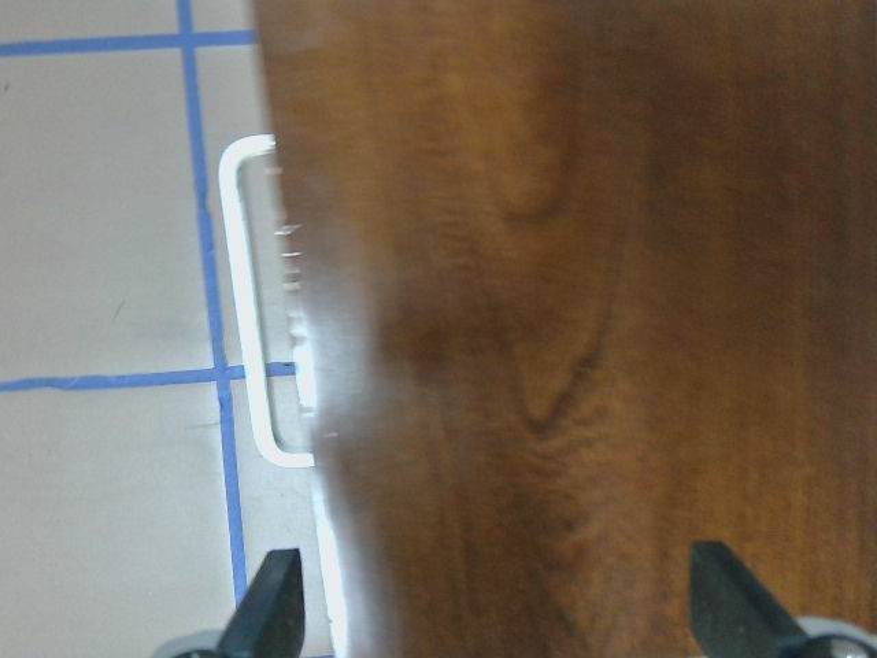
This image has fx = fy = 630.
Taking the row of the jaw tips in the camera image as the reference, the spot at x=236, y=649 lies below it.
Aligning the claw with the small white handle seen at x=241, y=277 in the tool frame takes 15.8 cm to the left and 6.4 cm up.
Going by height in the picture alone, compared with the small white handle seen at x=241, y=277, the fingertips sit lower.
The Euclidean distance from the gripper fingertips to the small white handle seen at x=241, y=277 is 35.0 cm.
